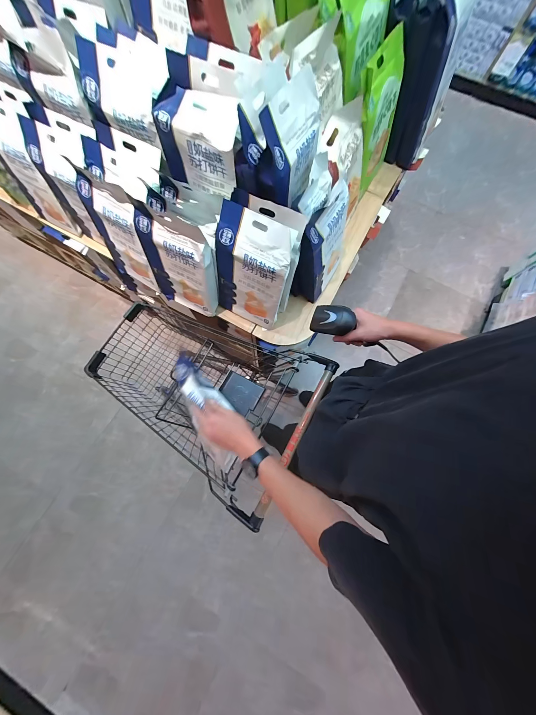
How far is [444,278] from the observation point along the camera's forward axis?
177.3 cm

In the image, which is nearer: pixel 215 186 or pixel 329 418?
pixel 329 418

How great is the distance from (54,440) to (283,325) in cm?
158.7

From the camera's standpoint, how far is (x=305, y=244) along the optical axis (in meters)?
0.625

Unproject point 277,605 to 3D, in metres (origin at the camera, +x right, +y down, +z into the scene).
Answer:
(0.049, 1.276, 1.222)

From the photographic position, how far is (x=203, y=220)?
0.616 metres

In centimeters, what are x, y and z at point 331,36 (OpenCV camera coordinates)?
(17.0, -86.5, 64.0)

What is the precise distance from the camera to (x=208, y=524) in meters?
1.231

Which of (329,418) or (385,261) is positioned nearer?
(329,418)

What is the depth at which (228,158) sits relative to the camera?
0.536 meters

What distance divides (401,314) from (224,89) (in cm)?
152.1

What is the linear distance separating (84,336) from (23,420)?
0.646 m

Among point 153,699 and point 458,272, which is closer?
point 153,699

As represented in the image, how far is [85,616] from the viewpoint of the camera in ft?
4.140

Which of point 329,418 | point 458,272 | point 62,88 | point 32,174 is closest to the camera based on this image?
point 329,418

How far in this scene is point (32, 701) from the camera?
3.611 feet

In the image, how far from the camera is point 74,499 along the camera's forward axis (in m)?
1.326

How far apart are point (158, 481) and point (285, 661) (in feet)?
3.548

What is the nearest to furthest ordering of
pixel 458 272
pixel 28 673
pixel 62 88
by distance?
pixel 62 88 < pixel 28 673 < pixel 458 272

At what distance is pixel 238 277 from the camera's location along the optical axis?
71.0cm

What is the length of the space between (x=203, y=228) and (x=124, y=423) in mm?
1318

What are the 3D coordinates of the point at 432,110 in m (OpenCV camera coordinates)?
(0.692, -1.041, 1.000)

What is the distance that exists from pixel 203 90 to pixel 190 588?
191.5 cm
